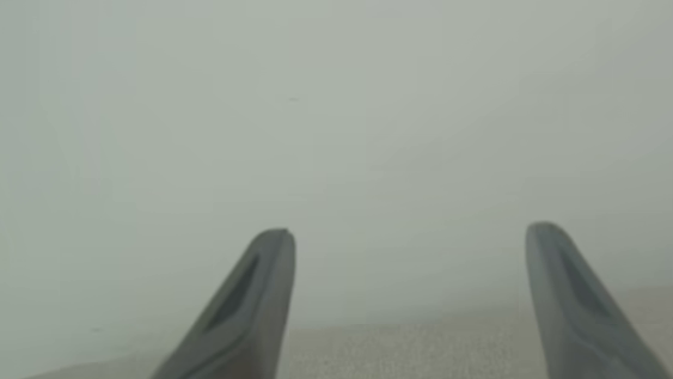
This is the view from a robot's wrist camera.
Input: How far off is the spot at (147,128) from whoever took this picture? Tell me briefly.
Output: Roughly 62.3cm from the viewpoint.
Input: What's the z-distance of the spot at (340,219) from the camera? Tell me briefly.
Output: That's 62.6cm.
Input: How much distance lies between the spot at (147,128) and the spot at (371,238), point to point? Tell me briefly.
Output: About 25.1cm.
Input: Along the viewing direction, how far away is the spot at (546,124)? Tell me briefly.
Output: 55.8cm or so.
